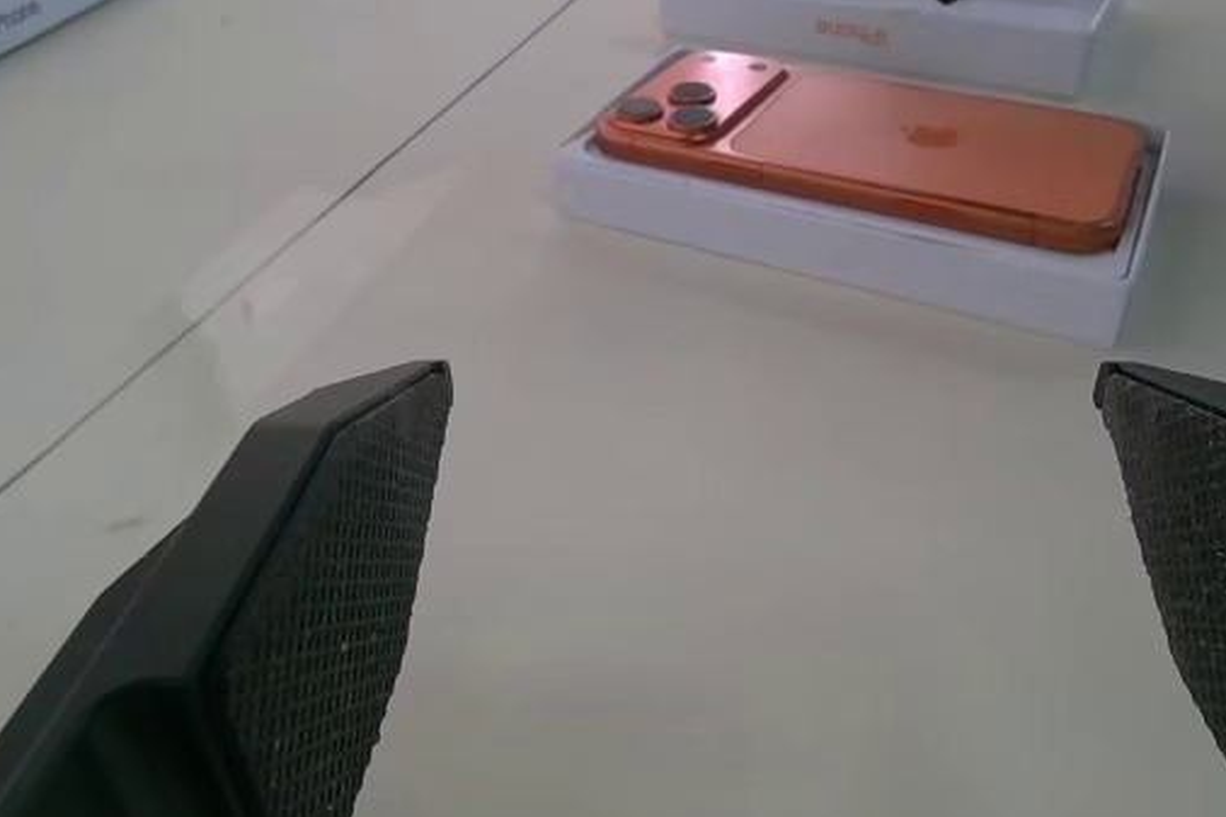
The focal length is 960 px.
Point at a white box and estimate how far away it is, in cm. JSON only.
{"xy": [856, 20], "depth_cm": 37.7}
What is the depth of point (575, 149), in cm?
30.2
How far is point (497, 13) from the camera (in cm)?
45.9
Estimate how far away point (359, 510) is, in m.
0.076
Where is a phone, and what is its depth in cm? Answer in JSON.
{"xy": [1006, 170], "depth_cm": 26.5}
